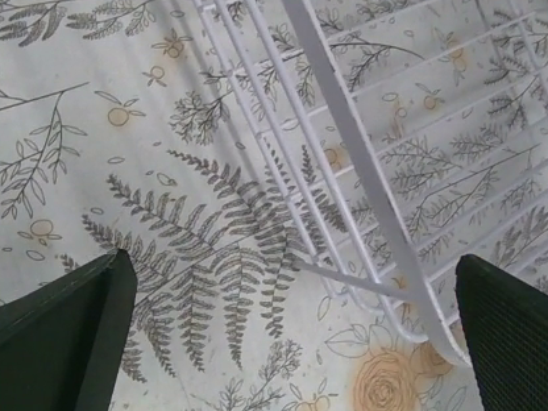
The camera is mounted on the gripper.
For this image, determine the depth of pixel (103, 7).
That's 24.7 centimeters.
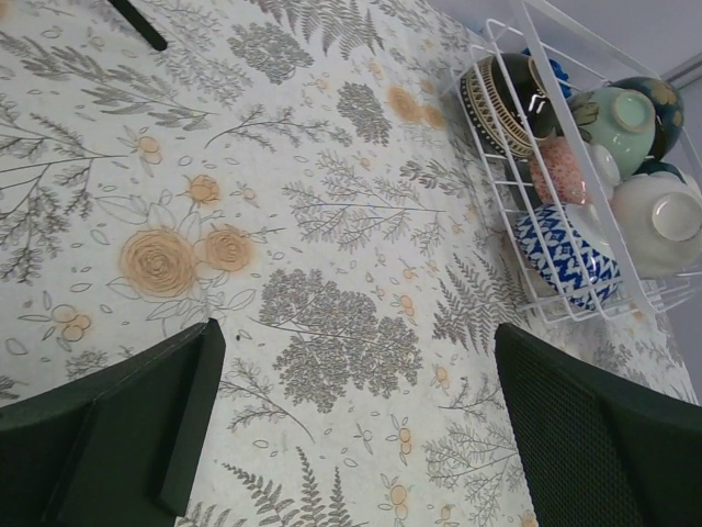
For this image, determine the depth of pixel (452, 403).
That's 34.7 centimeters.
